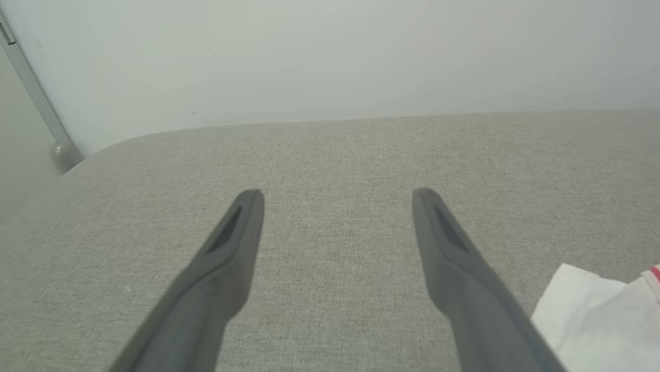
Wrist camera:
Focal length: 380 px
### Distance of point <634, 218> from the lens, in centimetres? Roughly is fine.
It's roughly 24 cm from the lens.

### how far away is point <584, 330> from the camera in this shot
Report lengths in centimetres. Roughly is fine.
Its depth is about 19 cm.

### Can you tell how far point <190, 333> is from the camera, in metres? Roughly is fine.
Its depth is about 0.07 m.

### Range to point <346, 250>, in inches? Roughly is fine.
The camera is 10 in from point <346, 250>.

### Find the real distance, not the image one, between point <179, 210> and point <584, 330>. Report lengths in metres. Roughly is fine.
Roughly 0.30 m in a straight line.

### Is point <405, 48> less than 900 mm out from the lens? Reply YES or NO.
YES

